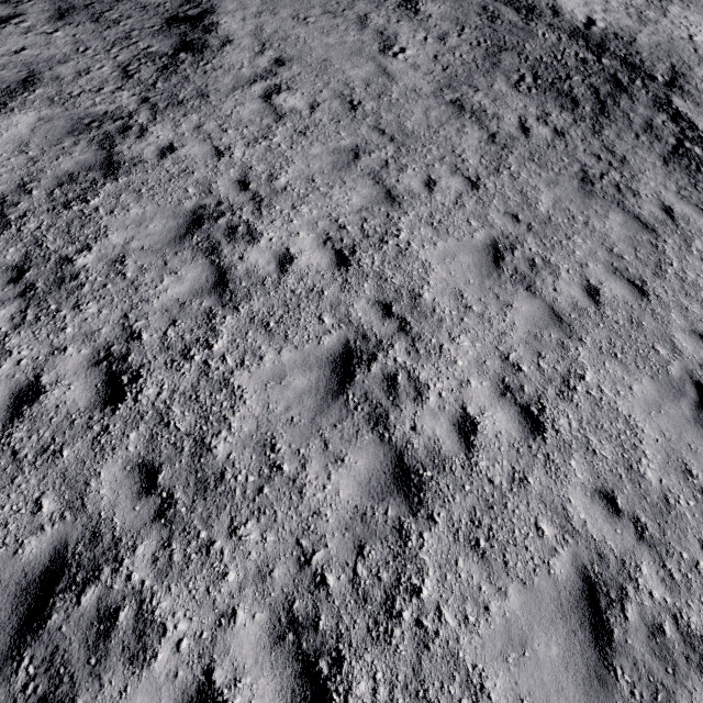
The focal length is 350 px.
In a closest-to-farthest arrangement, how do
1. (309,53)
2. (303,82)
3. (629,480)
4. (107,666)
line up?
(107,666), (629,480), (303,82), (309,53)

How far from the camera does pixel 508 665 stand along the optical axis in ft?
11.8

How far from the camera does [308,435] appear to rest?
464cm

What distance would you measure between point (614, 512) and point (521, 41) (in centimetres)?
1561

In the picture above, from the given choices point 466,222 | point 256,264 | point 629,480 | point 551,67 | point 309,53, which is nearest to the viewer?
point 629,480

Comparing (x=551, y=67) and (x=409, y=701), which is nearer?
(x=409, y=701)

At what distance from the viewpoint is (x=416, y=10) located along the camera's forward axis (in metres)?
13.0

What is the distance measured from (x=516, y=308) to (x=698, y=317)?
3.61 meters

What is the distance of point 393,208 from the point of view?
24.4ft

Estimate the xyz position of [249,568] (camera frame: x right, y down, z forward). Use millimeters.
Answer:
(-1098, 2345, 3799)

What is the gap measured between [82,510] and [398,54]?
46.5ft

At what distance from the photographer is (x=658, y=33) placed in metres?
14.2

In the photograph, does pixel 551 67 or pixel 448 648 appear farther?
pixel 551 67

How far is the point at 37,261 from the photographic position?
566cm

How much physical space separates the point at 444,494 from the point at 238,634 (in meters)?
2.67

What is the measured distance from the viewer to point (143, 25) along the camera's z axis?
10578 millimetres

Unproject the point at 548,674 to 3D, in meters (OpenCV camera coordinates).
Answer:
(2.02, 3.31, 3.60)

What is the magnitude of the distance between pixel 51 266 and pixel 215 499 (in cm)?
473

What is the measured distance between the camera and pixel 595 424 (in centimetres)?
520

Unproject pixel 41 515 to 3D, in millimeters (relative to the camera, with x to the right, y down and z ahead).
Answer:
(-3395, 1797, 3846)

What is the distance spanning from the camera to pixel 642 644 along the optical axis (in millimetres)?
3824

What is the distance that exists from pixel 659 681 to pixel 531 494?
202 centimetres

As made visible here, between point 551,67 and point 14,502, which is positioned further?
point 551,67
